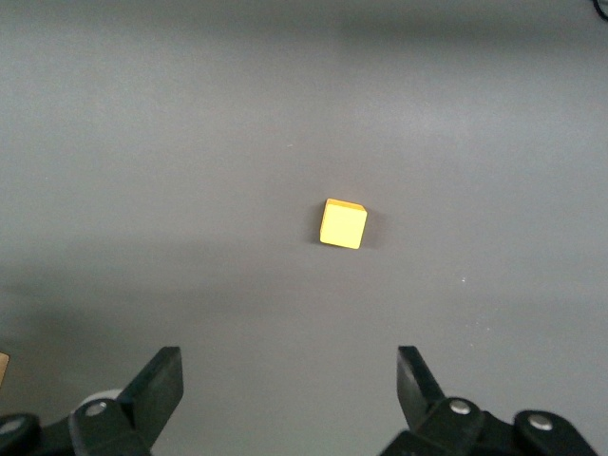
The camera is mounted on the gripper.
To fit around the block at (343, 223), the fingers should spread 0.051m.
